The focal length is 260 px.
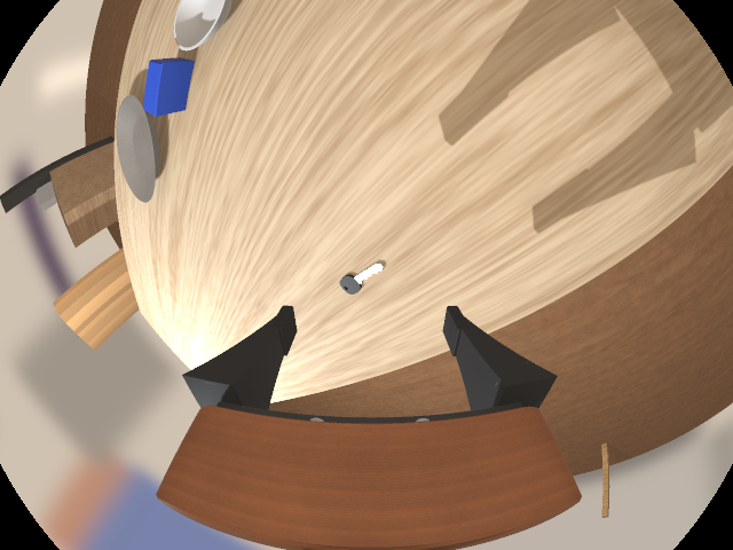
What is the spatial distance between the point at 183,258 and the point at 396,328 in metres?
0.347

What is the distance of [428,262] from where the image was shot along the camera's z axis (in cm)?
18.8

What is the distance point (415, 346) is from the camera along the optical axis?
0.800 feet

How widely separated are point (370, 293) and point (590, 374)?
1.740 meters

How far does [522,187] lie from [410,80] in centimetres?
9.4

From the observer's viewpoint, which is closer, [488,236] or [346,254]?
[488,236]

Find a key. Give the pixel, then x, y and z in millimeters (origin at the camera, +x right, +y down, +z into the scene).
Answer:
[359,279], at (-6, 3, 219)

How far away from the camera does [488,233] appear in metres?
0.157

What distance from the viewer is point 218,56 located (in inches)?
5.57

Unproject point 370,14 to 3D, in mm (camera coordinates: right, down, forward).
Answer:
(2, -161, 100)

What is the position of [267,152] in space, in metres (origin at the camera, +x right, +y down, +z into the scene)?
(-0.082, -0.101, 0.184)

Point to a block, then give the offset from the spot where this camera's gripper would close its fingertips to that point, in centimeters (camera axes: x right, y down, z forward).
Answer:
[167, 85], offset (-19.0, -20.6, -0.7)

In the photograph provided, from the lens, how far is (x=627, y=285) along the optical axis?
758mm

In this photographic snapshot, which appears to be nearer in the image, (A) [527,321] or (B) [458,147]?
(B) [458,147]

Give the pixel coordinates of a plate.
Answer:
[138, 148]

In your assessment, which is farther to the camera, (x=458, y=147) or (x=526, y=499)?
(x=458, y=147)

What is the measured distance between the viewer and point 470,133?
5.01 inches

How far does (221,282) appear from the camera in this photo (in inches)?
12.72

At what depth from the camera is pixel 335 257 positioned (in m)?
0.219

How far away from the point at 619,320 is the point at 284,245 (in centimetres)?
153.6
